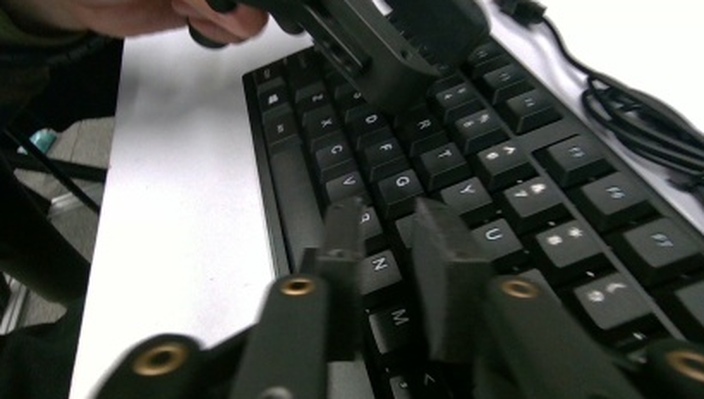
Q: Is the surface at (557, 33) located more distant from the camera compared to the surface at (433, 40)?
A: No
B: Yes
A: B
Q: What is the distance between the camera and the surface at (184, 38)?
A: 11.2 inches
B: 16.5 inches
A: A
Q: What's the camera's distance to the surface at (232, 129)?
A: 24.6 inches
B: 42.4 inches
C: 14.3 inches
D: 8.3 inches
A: D
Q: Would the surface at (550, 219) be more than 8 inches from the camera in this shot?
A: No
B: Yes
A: A
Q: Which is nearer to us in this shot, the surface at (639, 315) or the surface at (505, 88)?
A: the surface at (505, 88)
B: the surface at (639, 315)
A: B
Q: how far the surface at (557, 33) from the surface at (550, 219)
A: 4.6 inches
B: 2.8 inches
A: A
